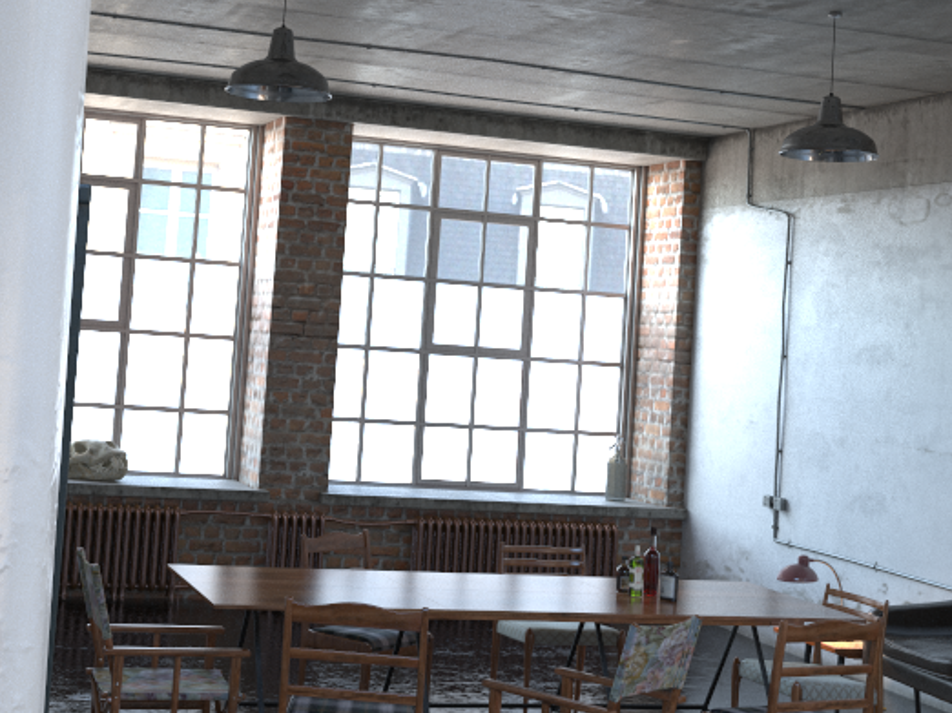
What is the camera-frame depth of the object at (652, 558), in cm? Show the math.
Opposite edges: (653, 525), (649, 601)
Real size across the line of sight ≈ 36.9 cm
Size in the image = √((653 − 649)² + (601 − 525)²) = 76 px
Focal length ≈ 1620 px
Distance from the camera = focal length × real size ÷ size in the image = 1620 × 36.9 ÷ 76 = 786.6 cm
